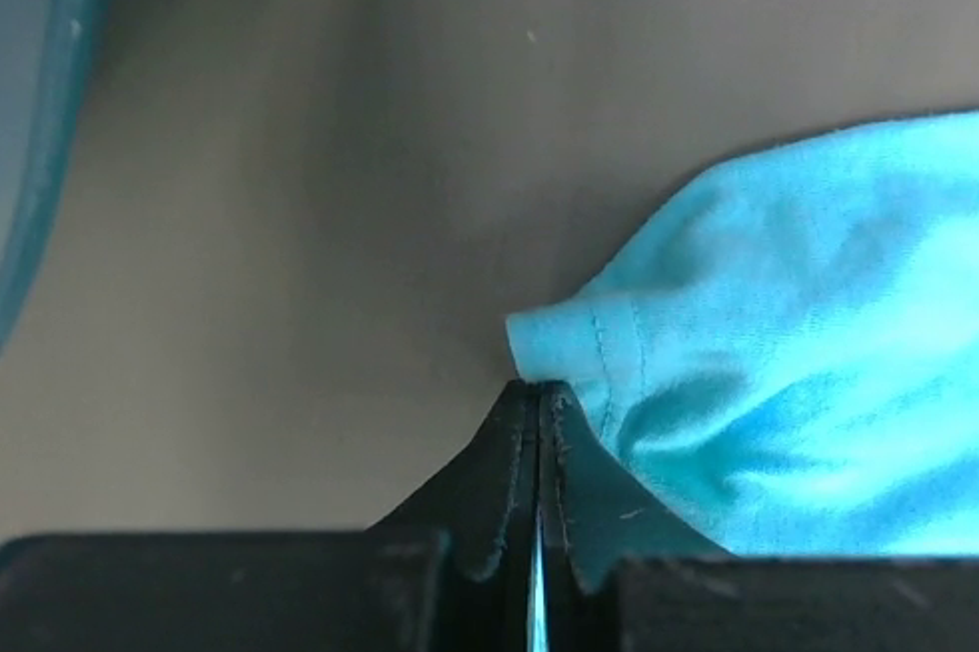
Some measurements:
Would the teal bin at (x=18, y=19) sit on the right once the photo is rotated through 180 degrees?
Answer: yes
If the left half of the photo were blacked out, could you still see the teal bin at (x=18, y=19)?
Answer: no
